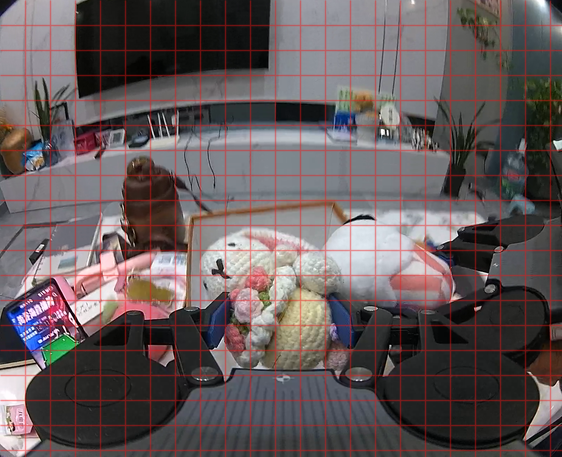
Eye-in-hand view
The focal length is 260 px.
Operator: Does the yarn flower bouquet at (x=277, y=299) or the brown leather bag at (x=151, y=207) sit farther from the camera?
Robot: The brown leather bag
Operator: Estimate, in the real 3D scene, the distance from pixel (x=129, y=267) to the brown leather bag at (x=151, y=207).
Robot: Around 106 mm
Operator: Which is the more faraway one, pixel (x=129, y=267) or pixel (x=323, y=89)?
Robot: Pixel (x=323, y=89)
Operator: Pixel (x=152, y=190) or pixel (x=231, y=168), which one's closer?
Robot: Pixel (x=152, y=190)
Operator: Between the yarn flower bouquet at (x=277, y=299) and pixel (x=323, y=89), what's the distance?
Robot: Around 1558 mm
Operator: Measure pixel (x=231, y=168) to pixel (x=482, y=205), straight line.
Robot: Around 1778 mm
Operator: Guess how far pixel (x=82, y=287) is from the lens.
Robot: Around 336 mm
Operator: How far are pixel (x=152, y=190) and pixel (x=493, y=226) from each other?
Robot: Around 450 mm
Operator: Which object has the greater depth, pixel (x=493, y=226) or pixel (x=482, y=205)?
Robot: Pixel (x=482, y=205)
